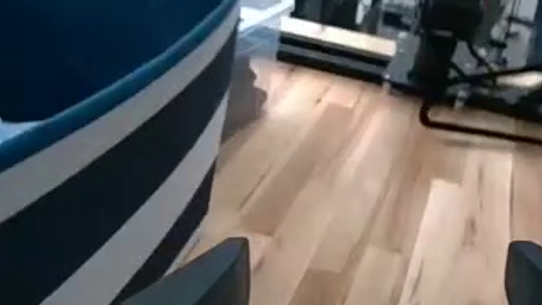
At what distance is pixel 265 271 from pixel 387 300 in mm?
113

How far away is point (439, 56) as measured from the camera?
2.552 ft

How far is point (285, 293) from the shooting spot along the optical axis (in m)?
0.48

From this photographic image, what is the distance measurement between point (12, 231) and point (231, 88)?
0.47m

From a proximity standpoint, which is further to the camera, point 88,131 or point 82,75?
point 82,75

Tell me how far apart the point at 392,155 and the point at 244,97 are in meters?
0.20

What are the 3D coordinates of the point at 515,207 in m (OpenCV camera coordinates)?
(0.283, 0.063, 0.605)

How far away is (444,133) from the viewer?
2.405 ft

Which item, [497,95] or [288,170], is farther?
[497,95]

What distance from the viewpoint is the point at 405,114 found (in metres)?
0.77

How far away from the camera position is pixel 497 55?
2.655 feet

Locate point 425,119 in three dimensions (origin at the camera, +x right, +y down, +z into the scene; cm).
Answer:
(21.5, -4.5, 74.3)

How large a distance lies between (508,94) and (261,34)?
0.39m

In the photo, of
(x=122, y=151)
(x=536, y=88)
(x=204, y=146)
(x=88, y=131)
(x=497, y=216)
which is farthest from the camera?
(x=536, y=88)

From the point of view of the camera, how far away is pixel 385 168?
0.65 metres

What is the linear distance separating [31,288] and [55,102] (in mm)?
307

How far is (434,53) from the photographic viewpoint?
0.78m

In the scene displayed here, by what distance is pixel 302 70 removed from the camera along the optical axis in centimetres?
85.2

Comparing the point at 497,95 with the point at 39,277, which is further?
the point at 497,95

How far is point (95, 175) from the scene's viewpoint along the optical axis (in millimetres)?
250

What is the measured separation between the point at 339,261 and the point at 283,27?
0.54m

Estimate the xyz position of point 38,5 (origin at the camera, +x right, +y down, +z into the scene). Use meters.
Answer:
(-0.192, -0.122, 0.481)

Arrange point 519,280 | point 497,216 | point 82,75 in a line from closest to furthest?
point 519,280, point 82,75, point 497,216
